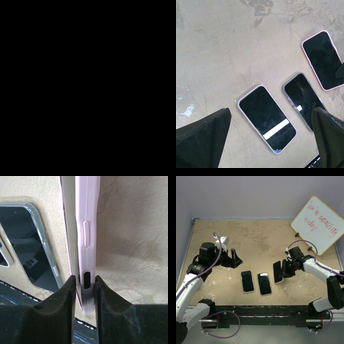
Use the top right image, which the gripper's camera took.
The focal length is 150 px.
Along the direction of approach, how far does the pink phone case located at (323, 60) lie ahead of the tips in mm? Approximately 261 mm.
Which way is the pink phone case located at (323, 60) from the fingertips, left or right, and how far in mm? 133 mm right to line up with the pink phone case located at (323, 60).
